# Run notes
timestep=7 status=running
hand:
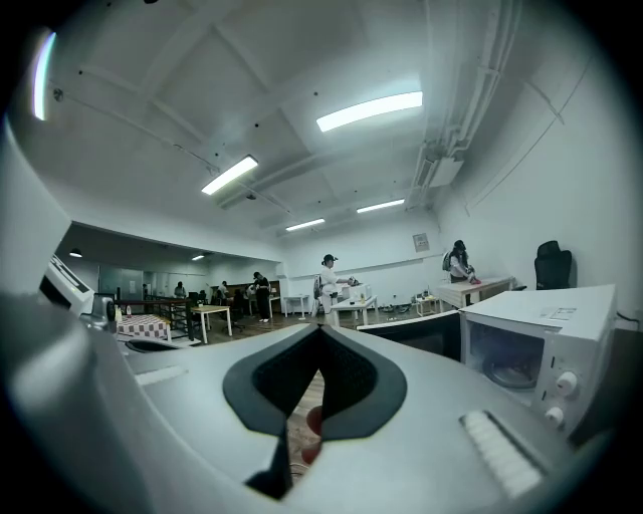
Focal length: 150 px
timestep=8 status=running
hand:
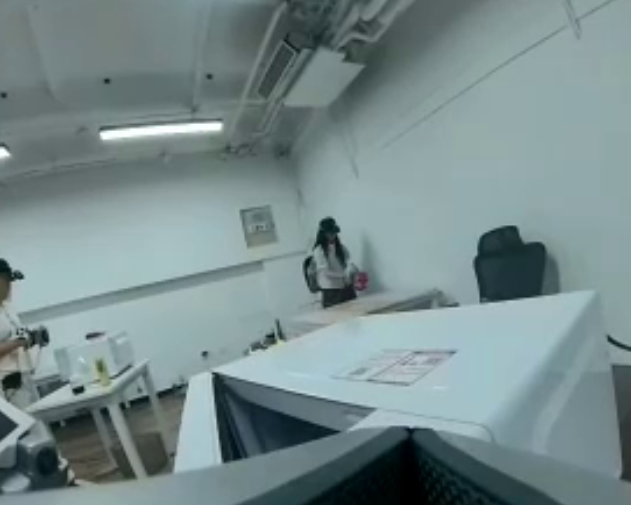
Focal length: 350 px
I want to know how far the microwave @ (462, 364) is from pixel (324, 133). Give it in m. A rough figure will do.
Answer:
4.4 meters
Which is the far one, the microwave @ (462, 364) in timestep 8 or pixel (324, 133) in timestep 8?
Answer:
pixel (324, 133) in timestep 8
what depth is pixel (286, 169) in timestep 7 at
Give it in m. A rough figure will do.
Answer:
2.8 meters
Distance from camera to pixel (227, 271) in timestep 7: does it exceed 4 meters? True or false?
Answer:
true
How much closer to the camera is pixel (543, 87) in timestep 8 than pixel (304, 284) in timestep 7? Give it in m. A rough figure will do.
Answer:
4.0 meters
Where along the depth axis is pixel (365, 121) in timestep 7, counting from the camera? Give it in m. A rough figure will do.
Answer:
2.0 meters
